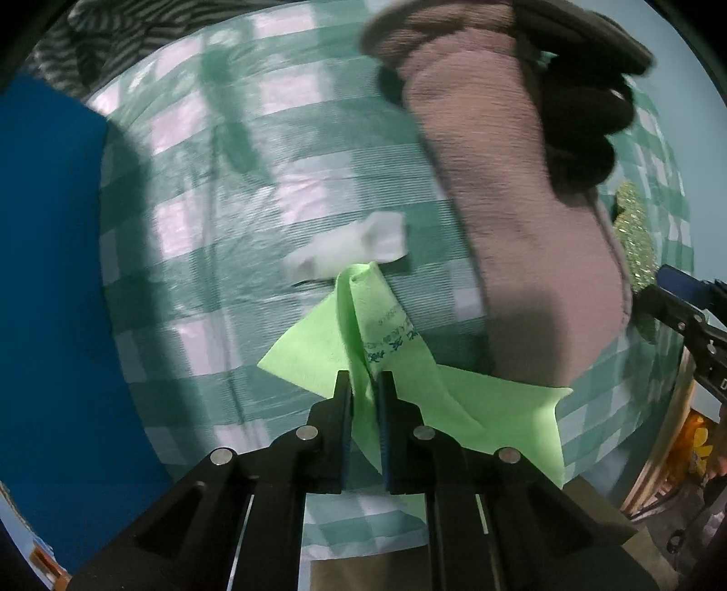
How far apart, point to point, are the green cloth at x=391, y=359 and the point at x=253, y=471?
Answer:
Approximately 0.078 meters.
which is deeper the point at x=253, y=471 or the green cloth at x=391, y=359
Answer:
The green cloth at x=391, y=359.
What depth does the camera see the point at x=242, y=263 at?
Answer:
Approximately 0.117 meters.
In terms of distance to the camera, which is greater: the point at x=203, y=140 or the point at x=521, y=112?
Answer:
The point at x=203, y=140.
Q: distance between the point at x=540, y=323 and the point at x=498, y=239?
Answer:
Approximately 0.040 meters.
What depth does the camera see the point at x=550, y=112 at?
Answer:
Approximately 0.066 meters.
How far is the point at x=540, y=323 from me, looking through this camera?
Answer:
Approximately 0.097 meters.
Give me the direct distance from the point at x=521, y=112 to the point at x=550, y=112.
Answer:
Approximately 0.016 meters.
